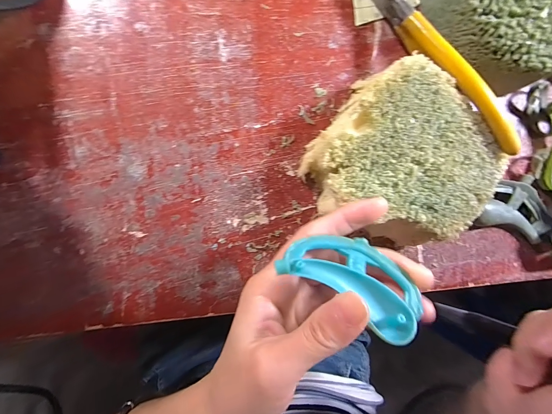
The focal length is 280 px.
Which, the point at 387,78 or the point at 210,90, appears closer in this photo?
the point at 387,78

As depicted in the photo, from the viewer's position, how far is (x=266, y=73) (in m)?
0.19

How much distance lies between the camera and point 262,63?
0.612 ft

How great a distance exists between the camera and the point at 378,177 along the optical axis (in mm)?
164

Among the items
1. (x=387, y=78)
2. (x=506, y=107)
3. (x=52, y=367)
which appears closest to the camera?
(x=387, y=78)

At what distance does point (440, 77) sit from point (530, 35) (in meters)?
0.06

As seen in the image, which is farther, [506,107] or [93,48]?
[506,107]

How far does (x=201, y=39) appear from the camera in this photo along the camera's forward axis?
18.0cm

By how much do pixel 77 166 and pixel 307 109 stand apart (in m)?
0.15

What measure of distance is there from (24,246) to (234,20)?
196mm

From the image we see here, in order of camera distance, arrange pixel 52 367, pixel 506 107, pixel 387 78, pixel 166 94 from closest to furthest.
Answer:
pixel 387 78, pixel 166 94, pixel 506 107, pixel 52 367

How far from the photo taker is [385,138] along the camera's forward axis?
6.29 inches

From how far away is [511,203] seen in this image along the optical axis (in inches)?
8.42

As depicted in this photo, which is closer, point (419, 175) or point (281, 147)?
point (419, 175)

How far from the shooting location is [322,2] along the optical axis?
7.40 inches

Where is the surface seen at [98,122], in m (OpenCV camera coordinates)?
(-0.111, -0.053, 0.176)

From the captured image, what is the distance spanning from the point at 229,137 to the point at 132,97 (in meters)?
0.06

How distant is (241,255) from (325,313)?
8.7 centimetres

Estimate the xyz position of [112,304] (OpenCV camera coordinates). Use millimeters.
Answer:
(-109, 65, 188)

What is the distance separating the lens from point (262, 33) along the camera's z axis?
184mm

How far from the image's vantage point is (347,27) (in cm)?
19.2

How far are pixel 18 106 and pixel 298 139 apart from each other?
0.567 feet

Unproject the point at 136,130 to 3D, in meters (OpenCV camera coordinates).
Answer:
(-0.089, -0.048, 0.179)
